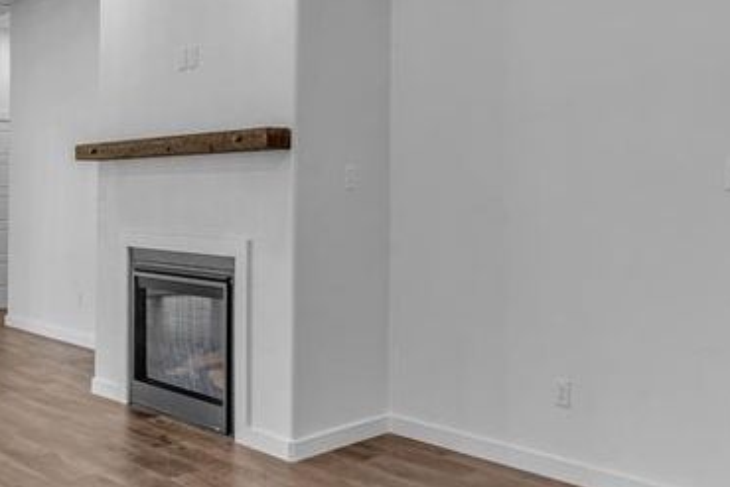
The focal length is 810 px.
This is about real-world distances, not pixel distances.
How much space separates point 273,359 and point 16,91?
179 inches

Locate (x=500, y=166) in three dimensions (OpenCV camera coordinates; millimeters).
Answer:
(618, -371, 3850)

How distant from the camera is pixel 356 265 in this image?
414 cm

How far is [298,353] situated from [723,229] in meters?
1.89

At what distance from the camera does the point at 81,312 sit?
21.3 ft

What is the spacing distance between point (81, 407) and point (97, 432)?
55 centimetres

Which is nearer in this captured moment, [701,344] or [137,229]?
[701,344]

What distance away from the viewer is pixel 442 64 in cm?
403

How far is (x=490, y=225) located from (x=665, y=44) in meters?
1.11

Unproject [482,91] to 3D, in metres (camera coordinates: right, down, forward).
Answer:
(0.55, -0.74, 3.90)

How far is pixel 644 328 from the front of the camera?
3.45 metres

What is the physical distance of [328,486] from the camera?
140 inches

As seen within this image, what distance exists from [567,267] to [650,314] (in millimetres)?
397

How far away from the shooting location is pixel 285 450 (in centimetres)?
387

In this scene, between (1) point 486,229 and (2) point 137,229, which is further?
(2) point 137,229

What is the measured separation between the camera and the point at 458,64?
13.0 feet

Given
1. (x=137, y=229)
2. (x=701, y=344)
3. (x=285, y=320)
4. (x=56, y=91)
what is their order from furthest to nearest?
(x=56, y=91), (x=137, y=229), (x=285, y=320), (x=701, y=344)

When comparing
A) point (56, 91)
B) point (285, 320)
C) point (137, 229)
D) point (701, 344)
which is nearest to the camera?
point (701, 344)

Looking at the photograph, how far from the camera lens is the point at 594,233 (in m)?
3.57

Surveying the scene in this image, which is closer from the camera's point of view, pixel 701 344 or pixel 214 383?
pixel 701 344

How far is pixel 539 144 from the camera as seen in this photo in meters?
3.71

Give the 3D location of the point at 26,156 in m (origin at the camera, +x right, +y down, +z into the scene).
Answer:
(-3.01, -0.78, 6.96)

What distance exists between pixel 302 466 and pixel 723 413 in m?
1.76
